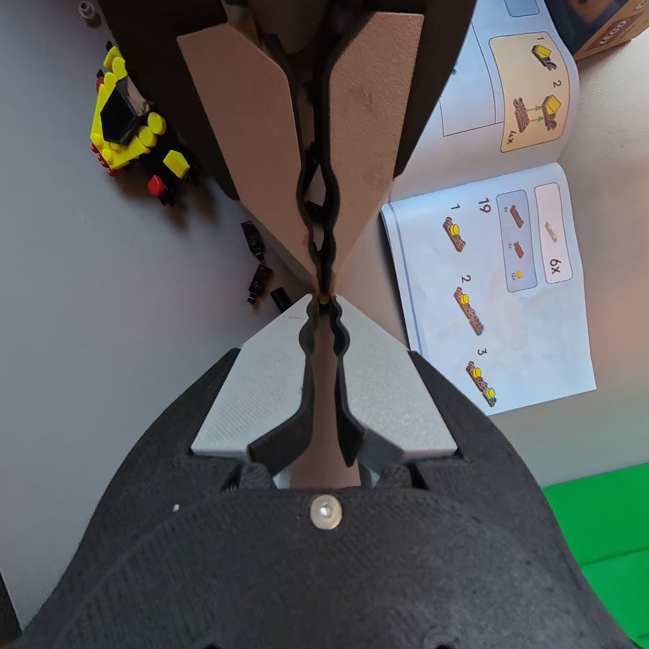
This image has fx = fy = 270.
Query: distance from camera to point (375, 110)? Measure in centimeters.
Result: 8.2 centimeters
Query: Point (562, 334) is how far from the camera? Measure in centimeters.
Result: 15.9 centimeters
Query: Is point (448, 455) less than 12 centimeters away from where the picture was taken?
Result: yes
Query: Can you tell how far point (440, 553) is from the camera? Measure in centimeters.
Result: 4.5 centimeters
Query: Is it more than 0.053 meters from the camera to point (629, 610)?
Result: yes
